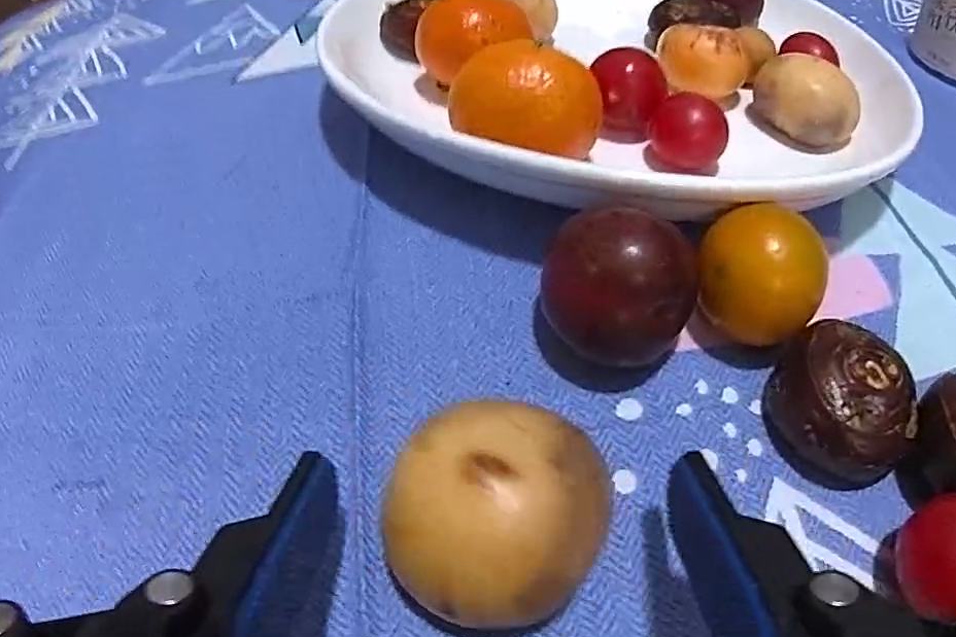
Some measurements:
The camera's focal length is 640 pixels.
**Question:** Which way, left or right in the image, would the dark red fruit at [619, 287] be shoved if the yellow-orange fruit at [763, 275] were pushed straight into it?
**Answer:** left

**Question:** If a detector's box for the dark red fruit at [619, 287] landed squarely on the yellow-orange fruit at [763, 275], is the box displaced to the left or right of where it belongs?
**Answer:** right

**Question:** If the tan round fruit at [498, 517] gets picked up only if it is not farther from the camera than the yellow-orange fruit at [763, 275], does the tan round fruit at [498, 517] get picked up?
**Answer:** yes

